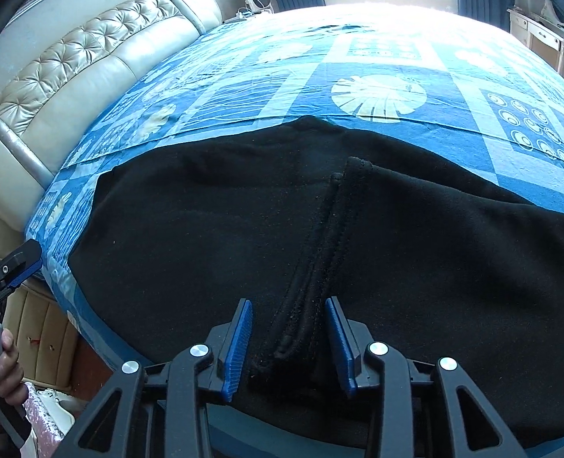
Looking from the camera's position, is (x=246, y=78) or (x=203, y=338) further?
(x=246, y=78)

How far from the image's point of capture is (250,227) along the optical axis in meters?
0.166

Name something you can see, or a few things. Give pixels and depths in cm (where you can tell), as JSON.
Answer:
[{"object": "padded headboard", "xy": [71, 81]}, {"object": "stitched hem", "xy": [316, 264], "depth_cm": 13.0}, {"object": "pants", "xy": [215, 233], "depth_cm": 17.0}]

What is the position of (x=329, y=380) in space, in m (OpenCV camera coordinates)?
(0.023, 0.074, 0.099)

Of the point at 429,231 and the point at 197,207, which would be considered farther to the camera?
the point at 197,207

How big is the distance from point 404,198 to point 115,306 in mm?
225

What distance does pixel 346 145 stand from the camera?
18.0 centimetres

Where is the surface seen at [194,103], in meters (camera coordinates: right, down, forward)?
(-0.165, -0.240, 0.384)

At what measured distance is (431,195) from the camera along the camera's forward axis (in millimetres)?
118

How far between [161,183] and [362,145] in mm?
188

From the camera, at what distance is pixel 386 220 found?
0.417ft

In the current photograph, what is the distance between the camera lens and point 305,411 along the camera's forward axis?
96mm

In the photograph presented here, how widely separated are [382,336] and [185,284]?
0.128m

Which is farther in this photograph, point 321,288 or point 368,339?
point 321,288

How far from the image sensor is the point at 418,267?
115 millimetres

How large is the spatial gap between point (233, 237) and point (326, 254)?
6.9cm

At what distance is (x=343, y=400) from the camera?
9.3cm

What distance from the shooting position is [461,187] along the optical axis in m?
0.130
